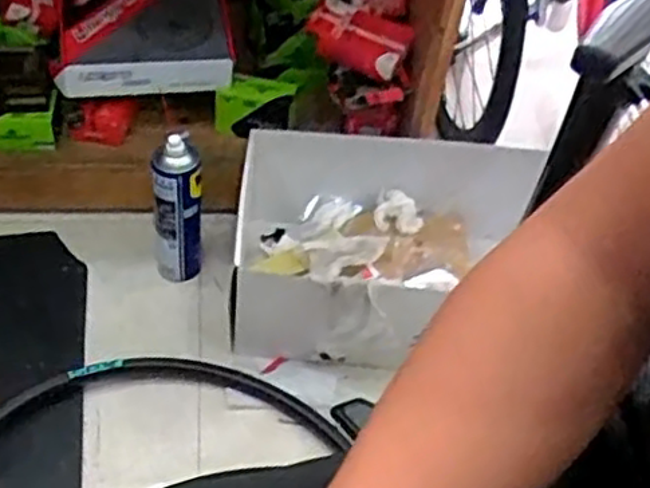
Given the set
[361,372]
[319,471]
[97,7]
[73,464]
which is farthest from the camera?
[97,7]

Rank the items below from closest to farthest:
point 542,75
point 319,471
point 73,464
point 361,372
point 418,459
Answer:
1. point 418,459
2. point 319,471
3. point 73,464
4. point 361,372
5. point 542,75

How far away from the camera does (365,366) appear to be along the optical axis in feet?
3.610

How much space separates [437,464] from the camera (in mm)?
332

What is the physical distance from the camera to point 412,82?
3.965ft

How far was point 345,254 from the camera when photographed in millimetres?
1176

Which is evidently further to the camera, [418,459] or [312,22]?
[312,22]

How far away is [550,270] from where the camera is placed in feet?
1.128

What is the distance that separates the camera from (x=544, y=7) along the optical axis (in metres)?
1.663

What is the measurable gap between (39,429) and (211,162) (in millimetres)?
470

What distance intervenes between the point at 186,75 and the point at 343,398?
523 mm

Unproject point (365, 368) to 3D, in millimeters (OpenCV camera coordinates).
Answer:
(52, 164, 1103)

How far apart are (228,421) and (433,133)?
20.16 inches

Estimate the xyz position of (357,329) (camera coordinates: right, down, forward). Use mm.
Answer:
(39, 105, 1028)

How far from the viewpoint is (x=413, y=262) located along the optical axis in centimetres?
121.4

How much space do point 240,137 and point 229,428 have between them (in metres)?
0.468

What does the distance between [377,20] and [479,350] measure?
0.981 metres

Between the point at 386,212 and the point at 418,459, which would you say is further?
the point at 386,212

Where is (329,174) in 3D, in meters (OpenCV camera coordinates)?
(0.005, -0.102, 1.240)

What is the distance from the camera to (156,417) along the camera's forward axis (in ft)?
3.369

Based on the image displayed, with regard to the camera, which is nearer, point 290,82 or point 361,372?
point 361,372

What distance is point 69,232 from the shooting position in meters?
1.255

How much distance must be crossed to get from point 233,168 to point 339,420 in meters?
0.417
